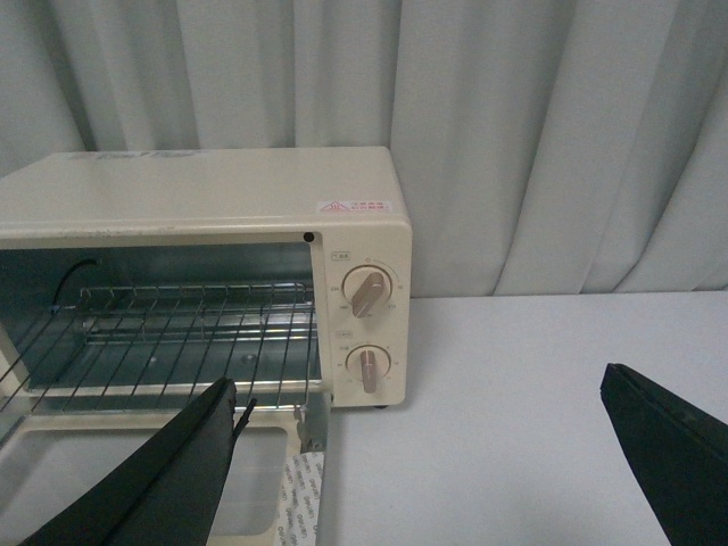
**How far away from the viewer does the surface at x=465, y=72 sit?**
17 inches

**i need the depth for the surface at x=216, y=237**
12 inches

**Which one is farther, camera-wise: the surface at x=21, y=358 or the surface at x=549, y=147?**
the surface at x=549, y=147

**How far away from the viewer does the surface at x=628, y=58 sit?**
16 inches

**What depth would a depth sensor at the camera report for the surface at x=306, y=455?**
15 inches

